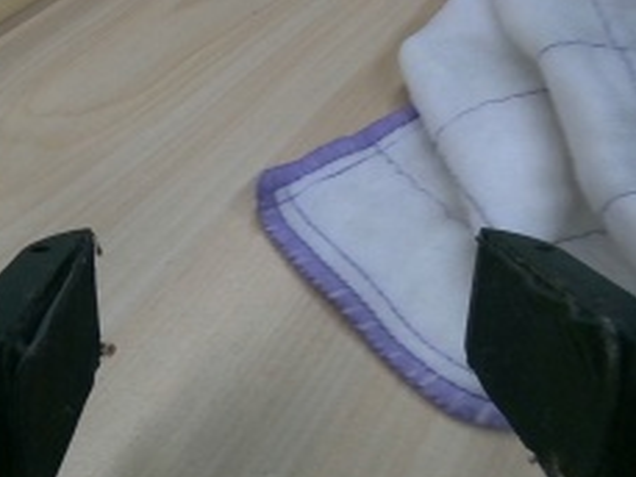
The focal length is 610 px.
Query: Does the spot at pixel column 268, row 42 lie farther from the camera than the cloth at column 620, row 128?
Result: yep
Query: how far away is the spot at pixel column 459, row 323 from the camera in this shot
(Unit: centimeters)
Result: 15.4 cm
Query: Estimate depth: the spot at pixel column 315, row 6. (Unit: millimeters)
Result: 224 mm
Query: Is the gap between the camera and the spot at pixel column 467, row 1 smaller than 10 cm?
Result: nope
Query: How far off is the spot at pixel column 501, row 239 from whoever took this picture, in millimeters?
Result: 98 mm
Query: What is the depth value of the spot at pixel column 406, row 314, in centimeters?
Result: 15.3 cm
